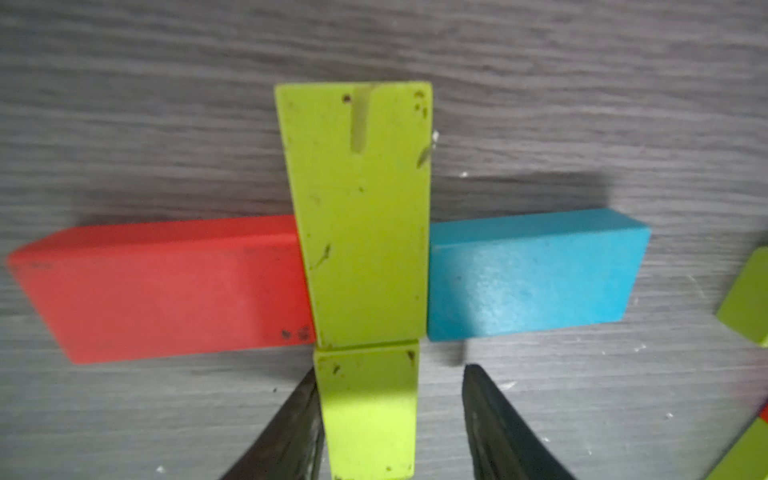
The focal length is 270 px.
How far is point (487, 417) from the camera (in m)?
0.074
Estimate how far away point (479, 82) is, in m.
0.063
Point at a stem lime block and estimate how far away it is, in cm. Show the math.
Position in the image: (369, 411)
Endpoints: (321, 412), (416, 412)
Size in the image = 416 - 321 = 95 px
Real size ~ 2.9 cm
Depth = focal length * real size / size in the image = 270 * 2.9 / 95 = 8.2 cm
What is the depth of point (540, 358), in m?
0.101
